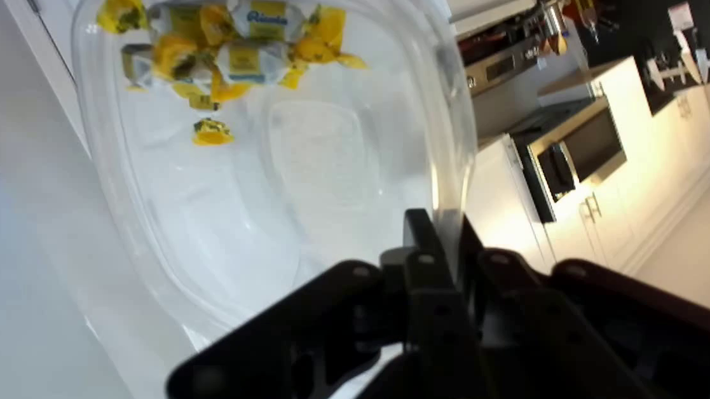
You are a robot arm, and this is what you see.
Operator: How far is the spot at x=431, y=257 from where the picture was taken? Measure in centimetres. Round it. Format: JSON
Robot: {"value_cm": 13}
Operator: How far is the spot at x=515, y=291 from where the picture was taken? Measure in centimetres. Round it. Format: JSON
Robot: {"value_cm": 11}
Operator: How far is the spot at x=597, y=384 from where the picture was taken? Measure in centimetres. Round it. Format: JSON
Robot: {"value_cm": 7}
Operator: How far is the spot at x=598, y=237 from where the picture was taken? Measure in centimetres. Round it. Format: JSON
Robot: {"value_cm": 271}
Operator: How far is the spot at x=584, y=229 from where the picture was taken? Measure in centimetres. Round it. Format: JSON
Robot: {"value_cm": 268}
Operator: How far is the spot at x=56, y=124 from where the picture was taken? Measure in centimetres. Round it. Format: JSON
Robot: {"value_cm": 181}
